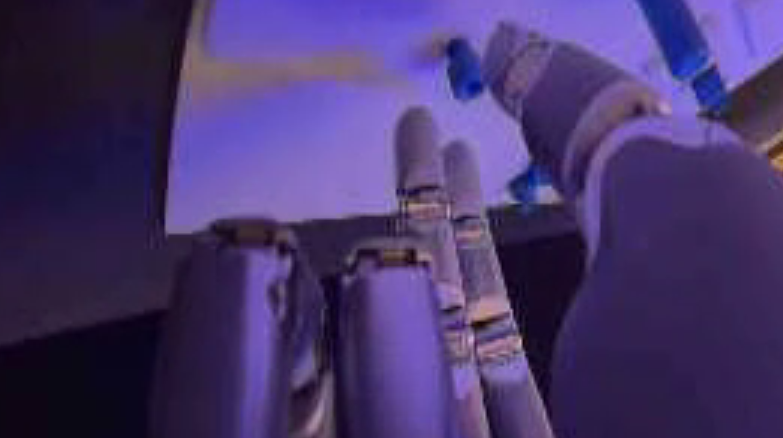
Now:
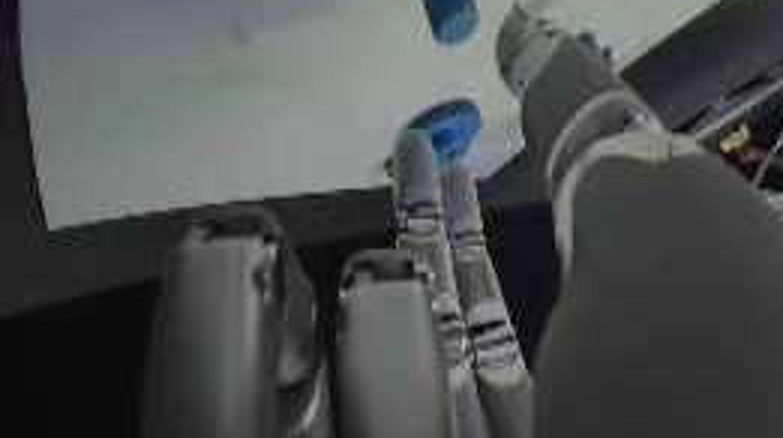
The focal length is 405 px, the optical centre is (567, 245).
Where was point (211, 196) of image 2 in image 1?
[353, 204]
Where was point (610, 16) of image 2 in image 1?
[734, 49]
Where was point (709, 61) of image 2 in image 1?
out of view
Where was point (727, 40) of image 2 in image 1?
out of view
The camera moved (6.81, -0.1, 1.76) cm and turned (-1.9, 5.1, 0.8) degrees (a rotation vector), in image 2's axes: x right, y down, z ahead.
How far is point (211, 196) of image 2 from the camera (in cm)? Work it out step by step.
In image 1: (353, 204)
Lens distortion: too large to triangulate
Depth ≈ 18.3 cm
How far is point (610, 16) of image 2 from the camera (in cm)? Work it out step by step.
In image 1: (734, 49)
Lens distortion: too large to triangulate
Depth ≈ 26.1 cm
